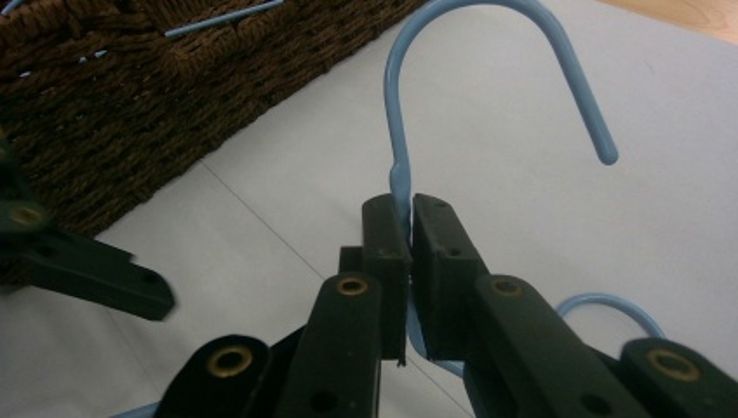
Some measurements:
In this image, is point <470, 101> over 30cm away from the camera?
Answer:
no
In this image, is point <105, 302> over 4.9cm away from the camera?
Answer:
yes
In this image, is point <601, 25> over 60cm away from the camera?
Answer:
no
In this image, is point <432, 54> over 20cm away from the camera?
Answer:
yes
